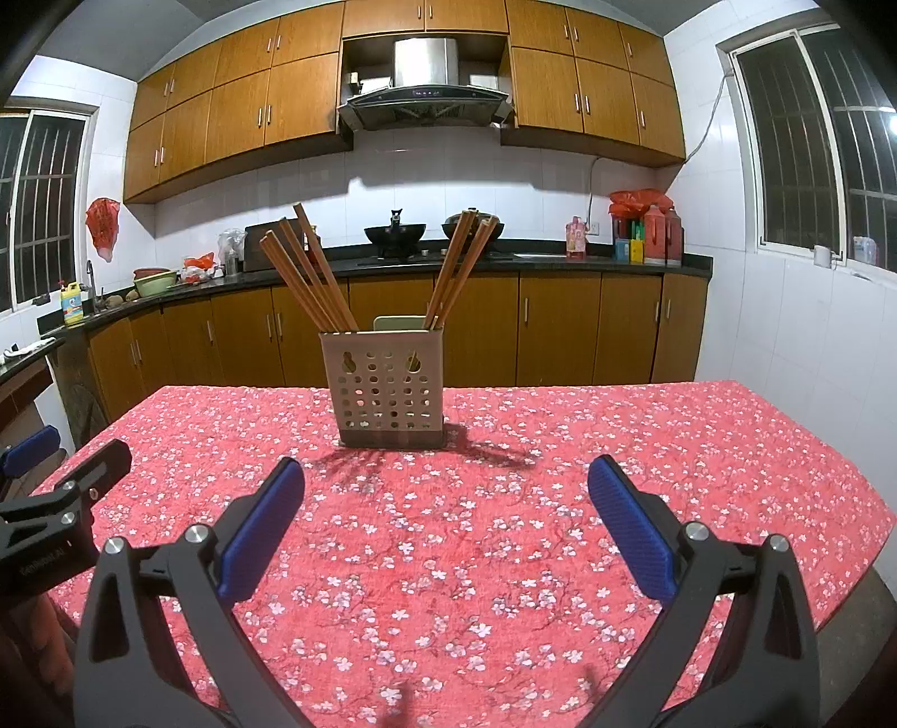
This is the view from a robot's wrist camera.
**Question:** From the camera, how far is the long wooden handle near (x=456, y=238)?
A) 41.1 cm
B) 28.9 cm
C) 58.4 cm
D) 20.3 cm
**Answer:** B)

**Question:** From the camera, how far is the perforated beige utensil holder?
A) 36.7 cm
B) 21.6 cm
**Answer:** A)

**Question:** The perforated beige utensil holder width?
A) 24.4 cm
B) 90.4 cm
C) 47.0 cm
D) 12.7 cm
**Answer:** D)

